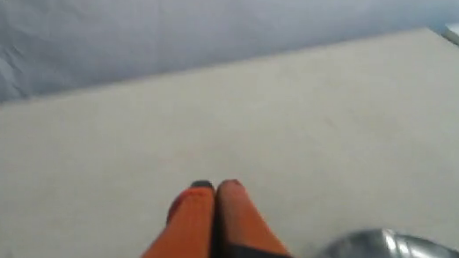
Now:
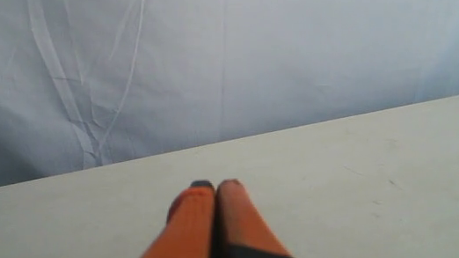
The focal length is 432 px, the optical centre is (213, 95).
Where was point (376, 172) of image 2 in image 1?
[316, 111]
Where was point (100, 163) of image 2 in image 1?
[25, 94]
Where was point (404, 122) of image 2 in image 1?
[345, 62]
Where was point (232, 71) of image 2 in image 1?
[174, 0]
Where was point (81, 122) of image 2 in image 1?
out of view
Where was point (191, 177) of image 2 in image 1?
[125, 113]
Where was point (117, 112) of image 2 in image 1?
[41, 39]
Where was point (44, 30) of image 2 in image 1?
out of view
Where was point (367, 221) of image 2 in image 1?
[305, 160]
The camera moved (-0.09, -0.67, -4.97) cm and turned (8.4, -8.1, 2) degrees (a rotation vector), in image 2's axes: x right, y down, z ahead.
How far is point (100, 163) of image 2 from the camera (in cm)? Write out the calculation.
Match in image 1: (25, 94)
Lens distortion: small
Without the rotation = (25, 94) rotated by (-8.4, 8.1, -2) degrees = (93, 162)
Disparity in x = 93 - 100 = -7 px, too small to triangulate
Estimated depth ~ 84.5 cm
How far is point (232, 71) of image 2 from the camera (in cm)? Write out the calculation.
Match in image 1: (174, 0)
Lens distortion: small
Without the rotation = (174, 0) rotated by (-8.4, 8.1, -2) degrees = (233, 65)
Disparity in y = 65 - 71 = -6 px, too small to triangulate
Estimated depth ~ 84.2 cm
